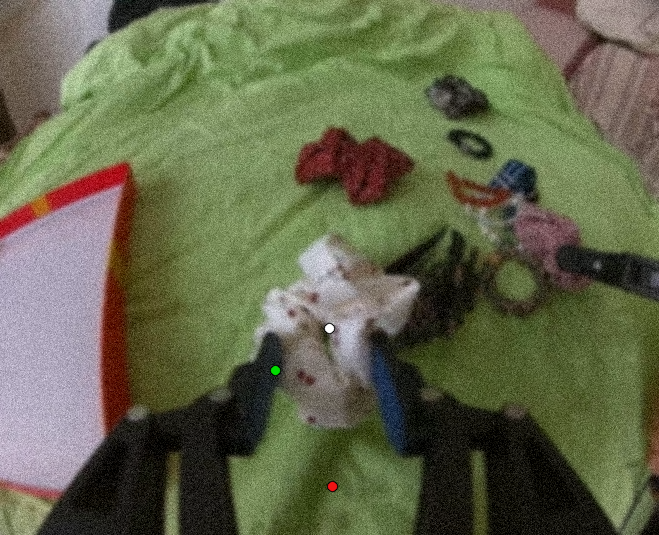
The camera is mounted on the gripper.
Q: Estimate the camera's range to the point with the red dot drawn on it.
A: 9.7 centimetres.
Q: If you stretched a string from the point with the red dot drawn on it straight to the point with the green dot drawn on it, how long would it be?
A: 6.5 centimetres.
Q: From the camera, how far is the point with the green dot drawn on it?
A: 9.1 centimetres.
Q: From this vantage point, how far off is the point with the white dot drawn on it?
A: 11.0 centimetres.
